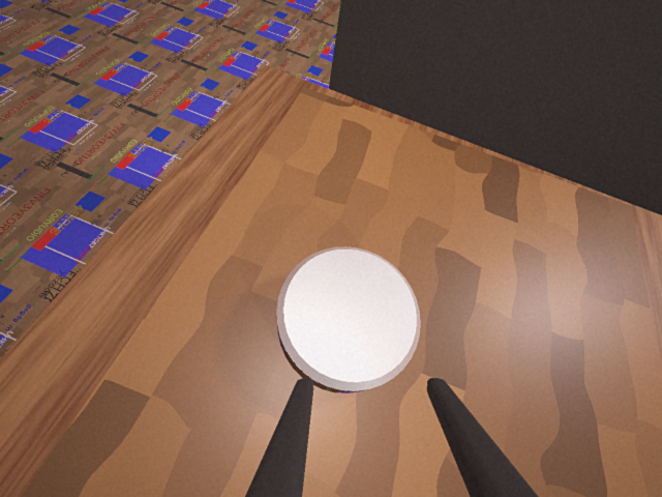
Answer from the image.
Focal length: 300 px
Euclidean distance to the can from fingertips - 74 mm
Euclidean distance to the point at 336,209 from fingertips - 170 mm
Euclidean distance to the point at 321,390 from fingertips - 99 mm
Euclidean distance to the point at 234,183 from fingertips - 200 mm
